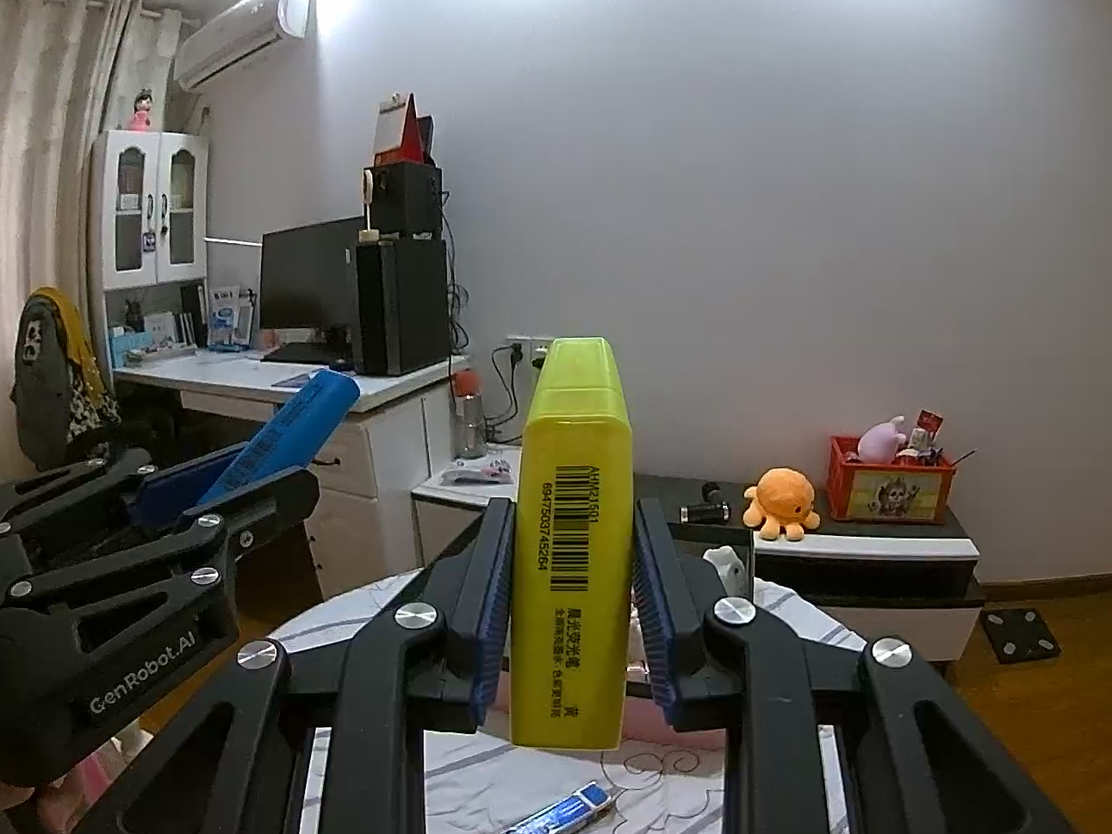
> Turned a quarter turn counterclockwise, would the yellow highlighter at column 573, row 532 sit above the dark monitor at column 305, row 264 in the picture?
yes
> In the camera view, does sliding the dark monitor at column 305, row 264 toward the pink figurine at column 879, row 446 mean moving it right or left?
right
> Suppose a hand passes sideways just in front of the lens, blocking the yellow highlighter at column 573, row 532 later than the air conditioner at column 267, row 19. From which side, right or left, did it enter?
left
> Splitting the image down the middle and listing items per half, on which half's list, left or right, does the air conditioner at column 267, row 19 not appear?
right
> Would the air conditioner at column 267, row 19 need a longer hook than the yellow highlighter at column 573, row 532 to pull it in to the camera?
yes
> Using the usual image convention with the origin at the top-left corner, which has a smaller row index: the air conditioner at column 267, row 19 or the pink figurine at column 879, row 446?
the air conditioner
